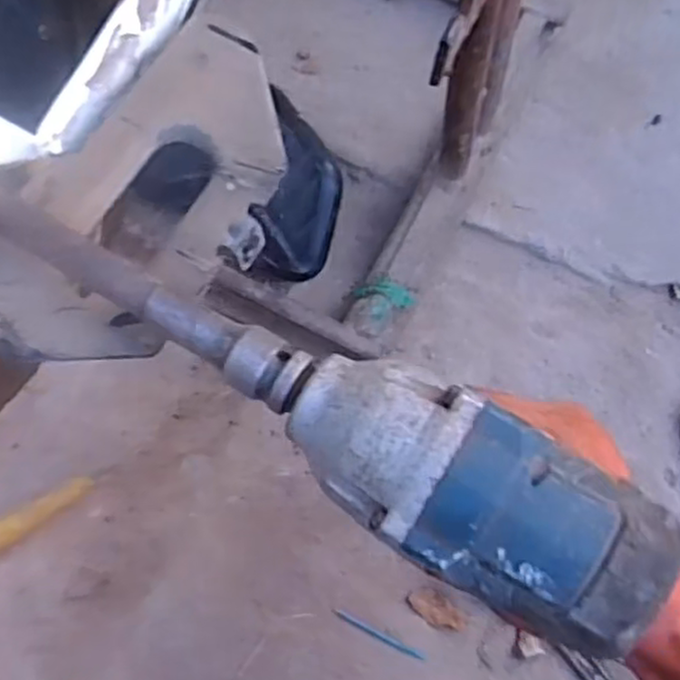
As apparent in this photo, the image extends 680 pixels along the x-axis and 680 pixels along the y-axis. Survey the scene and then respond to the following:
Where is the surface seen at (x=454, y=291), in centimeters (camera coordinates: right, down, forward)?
(10.0, -3.8, 61.9)

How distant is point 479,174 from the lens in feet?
2.102

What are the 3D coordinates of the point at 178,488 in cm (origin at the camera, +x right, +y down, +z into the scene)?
(-12.6, 12.2, 57.7)

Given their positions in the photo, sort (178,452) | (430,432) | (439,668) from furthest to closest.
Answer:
1. (178,452)
2. (439,668)
3. (430,432)

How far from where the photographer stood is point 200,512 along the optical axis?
0.571 meters

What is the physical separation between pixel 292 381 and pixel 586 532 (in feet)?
0.335

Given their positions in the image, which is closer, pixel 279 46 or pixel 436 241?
pixel 436 241

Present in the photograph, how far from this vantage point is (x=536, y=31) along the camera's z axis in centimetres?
64.2

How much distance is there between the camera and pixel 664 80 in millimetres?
661

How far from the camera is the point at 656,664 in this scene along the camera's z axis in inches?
10.83

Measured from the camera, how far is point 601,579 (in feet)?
0.655

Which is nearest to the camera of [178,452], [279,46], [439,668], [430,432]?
[430,432]

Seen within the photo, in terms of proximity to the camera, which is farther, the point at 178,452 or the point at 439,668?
the point at 178,452

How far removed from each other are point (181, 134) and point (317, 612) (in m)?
0.380

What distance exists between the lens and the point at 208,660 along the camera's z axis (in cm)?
53.5

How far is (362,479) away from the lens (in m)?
0.217

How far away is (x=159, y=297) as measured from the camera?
0.250 meters

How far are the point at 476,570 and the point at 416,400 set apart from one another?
55 millimetres

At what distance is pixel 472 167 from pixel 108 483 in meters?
0.403

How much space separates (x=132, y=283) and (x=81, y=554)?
0.385 m

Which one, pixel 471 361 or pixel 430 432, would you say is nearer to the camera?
pixel 430 432

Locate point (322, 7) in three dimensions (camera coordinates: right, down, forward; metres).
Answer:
(-0.012, -0.294, 0.692)

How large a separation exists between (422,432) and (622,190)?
19.53 inches
